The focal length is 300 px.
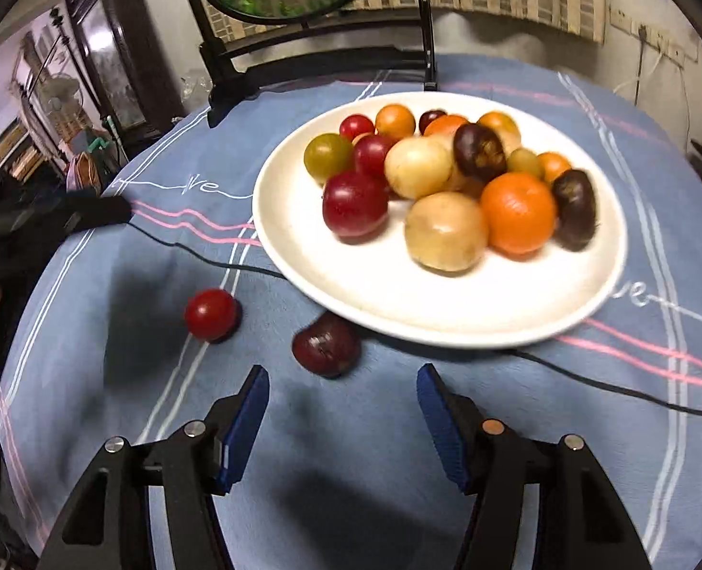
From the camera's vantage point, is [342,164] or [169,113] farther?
[169,113]

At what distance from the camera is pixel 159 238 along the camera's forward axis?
231 mm

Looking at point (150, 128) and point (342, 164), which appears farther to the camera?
point (150, 128)

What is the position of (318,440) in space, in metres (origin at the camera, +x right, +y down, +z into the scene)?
(-0.015, 0.073, 0.125)

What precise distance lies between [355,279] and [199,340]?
0.10m

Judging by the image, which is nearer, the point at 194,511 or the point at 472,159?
the point at 194,511

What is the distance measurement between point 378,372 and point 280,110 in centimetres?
35.5

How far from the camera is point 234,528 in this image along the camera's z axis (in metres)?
0.10

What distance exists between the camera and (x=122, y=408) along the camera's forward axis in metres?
0.14

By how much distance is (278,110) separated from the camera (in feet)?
1.11

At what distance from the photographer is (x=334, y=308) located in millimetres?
122

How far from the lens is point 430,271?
15.8 centimetres

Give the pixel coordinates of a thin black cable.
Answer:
[593,382]

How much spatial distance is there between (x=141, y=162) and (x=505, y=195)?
19.16 inches

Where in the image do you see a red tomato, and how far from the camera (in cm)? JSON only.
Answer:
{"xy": [211, 314], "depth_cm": 15.1}

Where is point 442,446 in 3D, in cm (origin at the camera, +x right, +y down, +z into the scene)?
(2.9, 5.1, 8.0)

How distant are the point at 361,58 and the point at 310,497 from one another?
1.562 ft

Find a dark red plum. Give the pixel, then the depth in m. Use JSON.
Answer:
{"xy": [326, 347], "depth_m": 0.130}

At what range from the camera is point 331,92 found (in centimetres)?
35.4

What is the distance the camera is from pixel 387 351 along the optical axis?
0.14 meters

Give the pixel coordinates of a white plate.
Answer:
(330, 289)
